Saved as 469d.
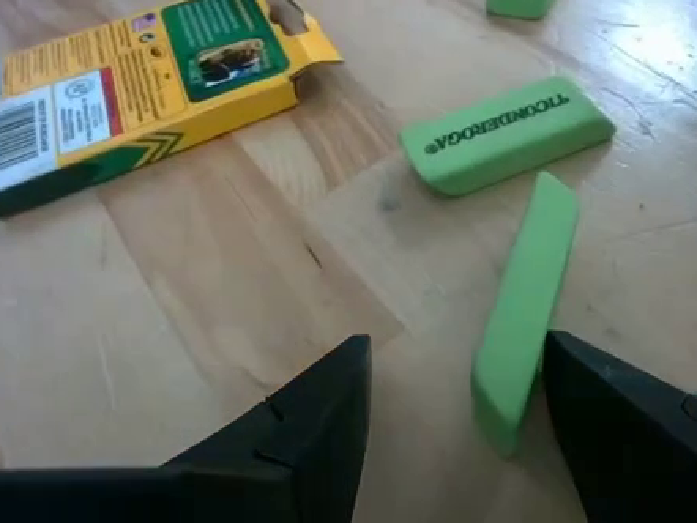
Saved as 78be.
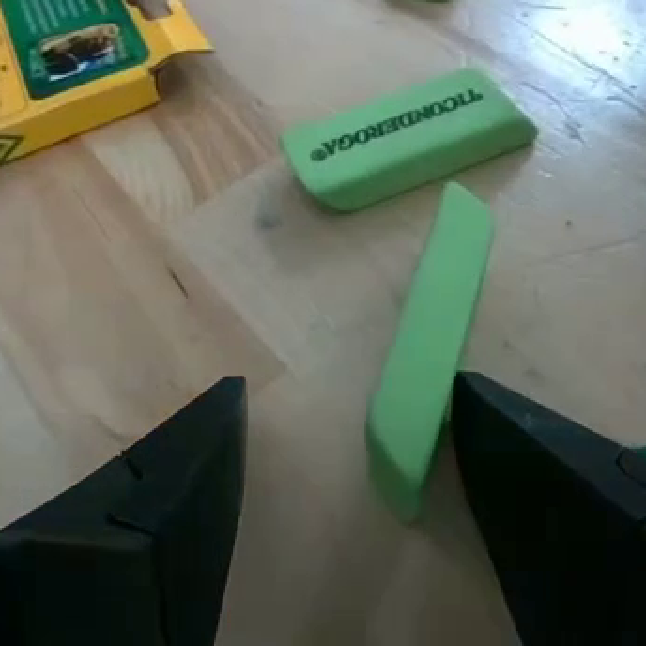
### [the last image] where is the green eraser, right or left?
right

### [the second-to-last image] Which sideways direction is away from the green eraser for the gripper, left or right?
left

